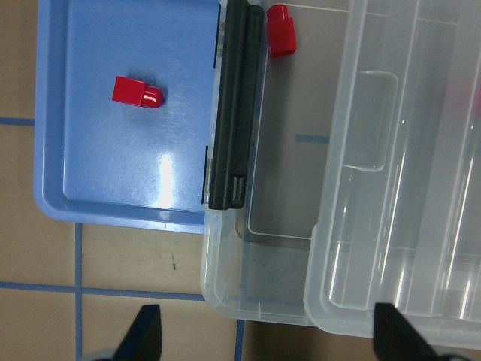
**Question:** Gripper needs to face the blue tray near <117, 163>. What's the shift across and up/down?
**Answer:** Left: 18.4 centimetres and up: 4.9 centimetres

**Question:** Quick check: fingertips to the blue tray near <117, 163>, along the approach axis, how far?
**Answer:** Approximately 32.3 centimetres

